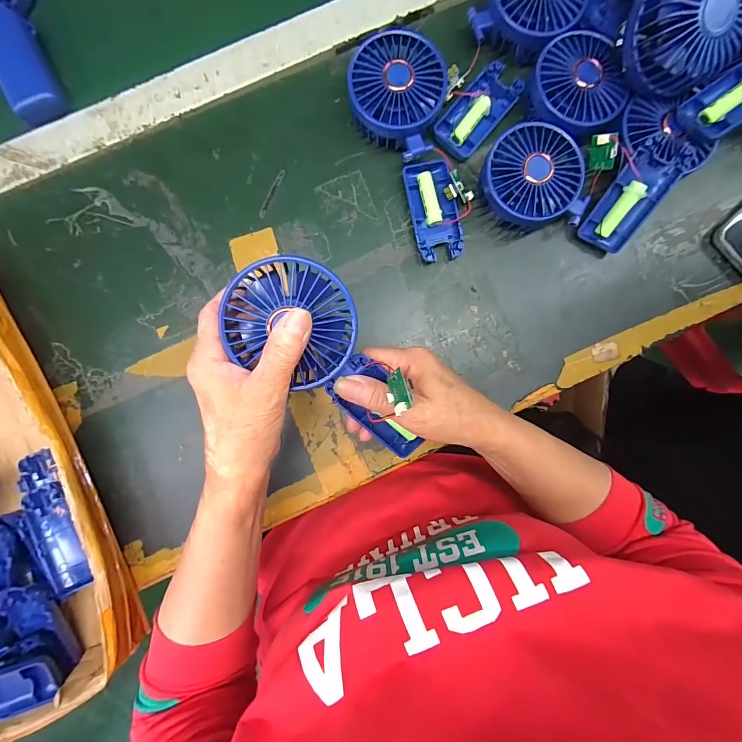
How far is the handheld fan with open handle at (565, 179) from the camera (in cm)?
33.1
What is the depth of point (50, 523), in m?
0.319
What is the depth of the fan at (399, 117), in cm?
33.9
